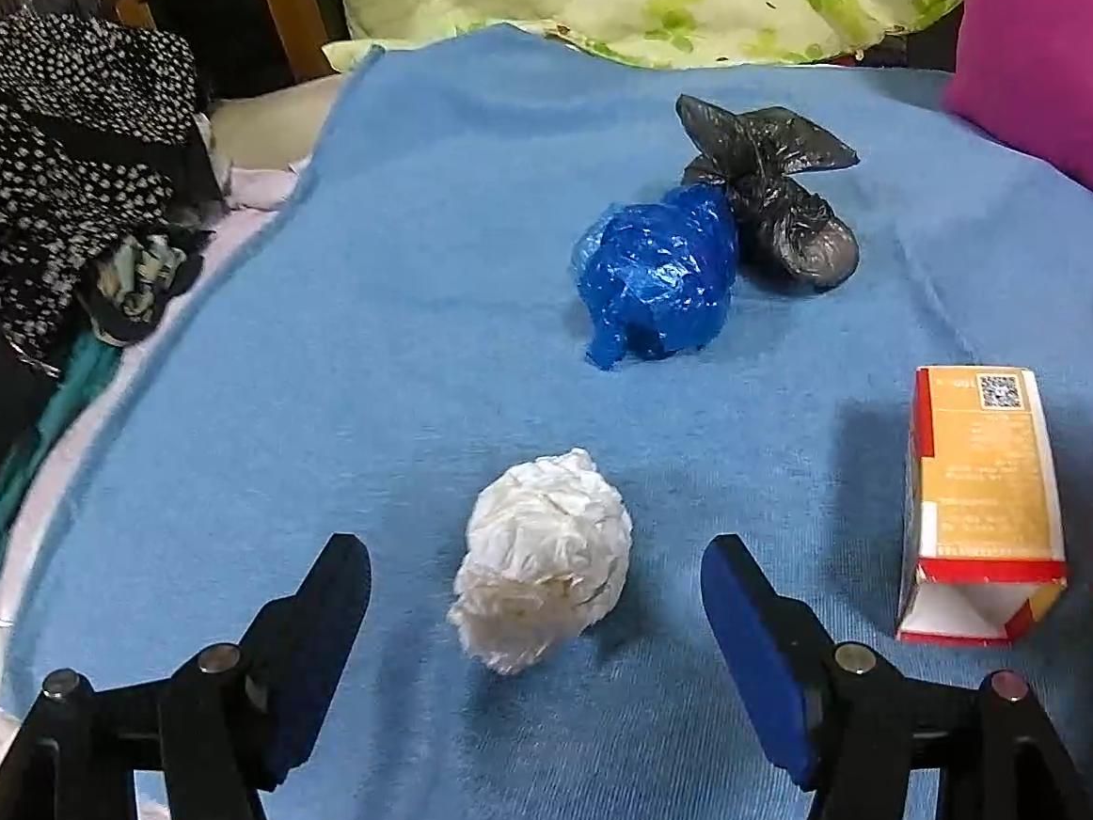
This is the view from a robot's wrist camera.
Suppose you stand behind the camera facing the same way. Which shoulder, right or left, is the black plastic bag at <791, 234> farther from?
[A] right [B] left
[B] left
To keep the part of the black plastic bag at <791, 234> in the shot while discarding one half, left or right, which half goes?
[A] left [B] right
[A] left
